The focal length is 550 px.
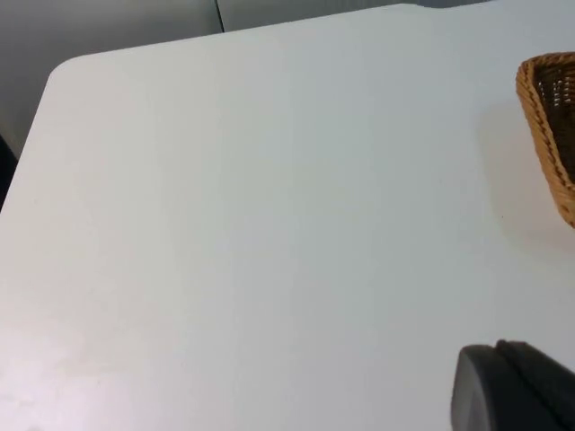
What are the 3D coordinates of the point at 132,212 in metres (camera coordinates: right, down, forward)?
(-0.161, -0.013, 0.561)

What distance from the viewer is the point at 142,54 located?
76.5 centimetres

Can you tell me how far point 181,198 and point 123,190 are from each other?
2.71 inches

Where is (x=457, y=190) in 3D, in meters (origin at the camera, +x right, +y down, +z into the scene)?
(0.156, -0.032, 0.517)

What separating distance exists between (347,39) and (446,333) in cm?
43.7

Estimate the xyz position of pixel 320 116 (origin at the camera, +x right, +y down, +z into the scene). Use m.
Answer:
(0.033, -0.123, 0.619)

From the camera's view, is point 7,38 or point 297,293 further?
point 7,38

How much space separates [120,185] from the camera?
591 millimetres

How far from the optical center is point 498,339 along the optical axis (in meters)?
0.414

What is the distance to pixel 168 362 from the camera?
44.3cm

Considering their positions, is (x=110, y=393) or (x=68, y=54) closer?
(x=110, y=393)

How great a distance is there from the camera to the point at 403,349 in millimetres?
420

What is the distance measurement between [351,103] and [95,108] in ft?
1.054

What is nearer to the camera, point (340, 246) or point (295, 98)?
point (340, 246)

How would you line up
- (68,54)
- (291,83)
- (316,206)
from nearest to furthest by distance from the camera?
1. (316,206)
2. (291,83)
3. (68,54)

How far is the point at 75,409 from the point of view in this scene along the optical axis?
1.403 feet

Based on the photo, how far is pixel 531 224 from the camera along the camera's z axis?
0.478 m

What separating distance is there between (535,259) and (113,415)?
14.01 inches

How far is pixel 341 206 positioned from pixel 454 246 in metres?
0.110

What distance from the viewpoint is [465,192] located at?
0.514 meters

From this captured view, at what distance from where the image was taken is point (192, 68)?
2.371 feet

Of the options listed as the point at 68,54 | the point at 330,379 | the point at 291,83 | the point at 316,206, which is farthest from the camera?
the point at 68,54

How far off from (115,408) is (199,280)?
4.89 inches
